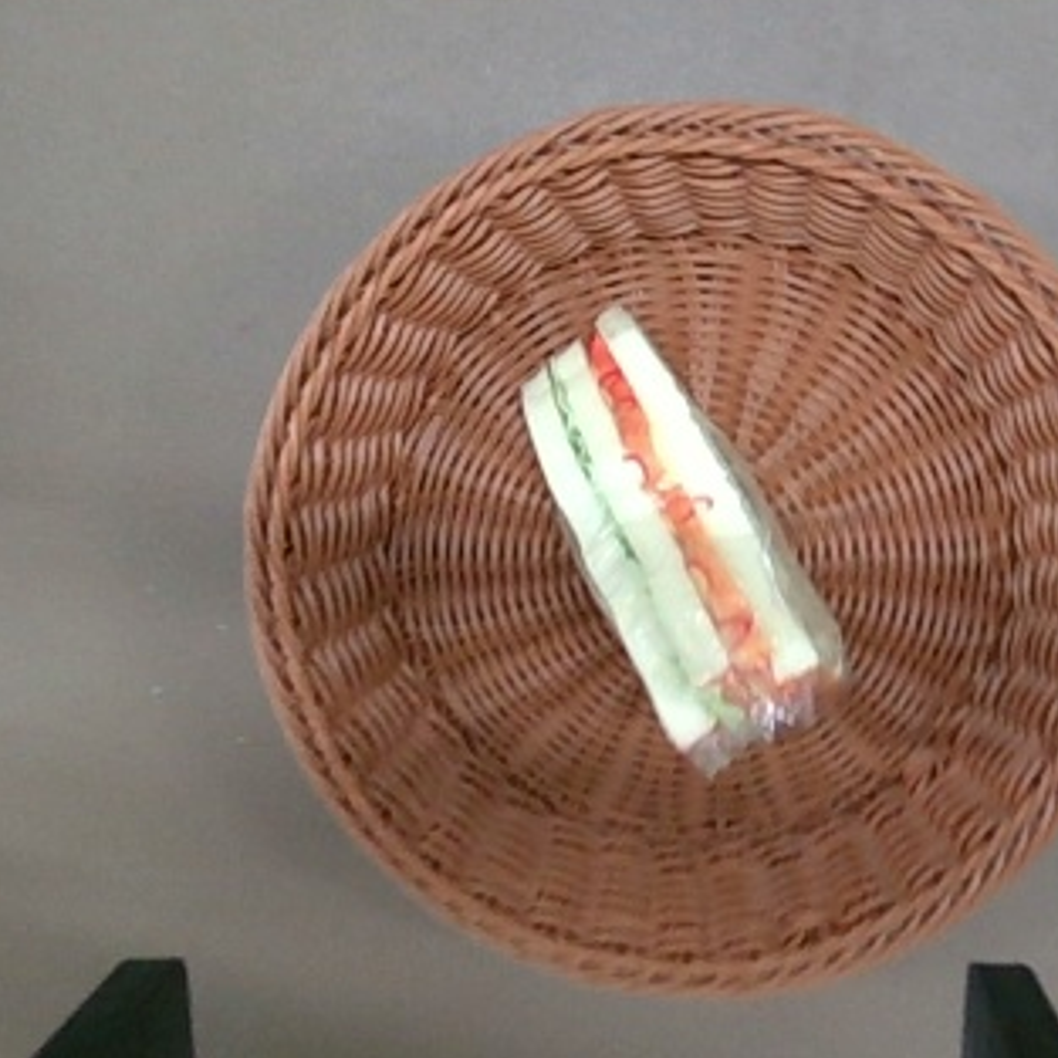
**Question:** Would the left arm have the shorter reach to the sandwich, if arms stood at the photo's left and right edges? Answer in JSON.
**Answer:** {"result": "no"}

**Question:** Which of the image's two halves, right or left, should you print if you want the sandwich out of the print? Answer in JSON.
**Answer:** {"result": "left"}

**Question:** In the sentence 'the sandwich is ___ than the basket at column 897, row 359', which word makes the sentence true, smaller or bigger? Answer in JSON.
**Answer:** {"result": "smaller"}

**Question:** To put the basket at column 897, row 359 at the image centre by sliding the object itself, should it move left or right? Answer in JSON.
**Answer:** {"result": "left"}

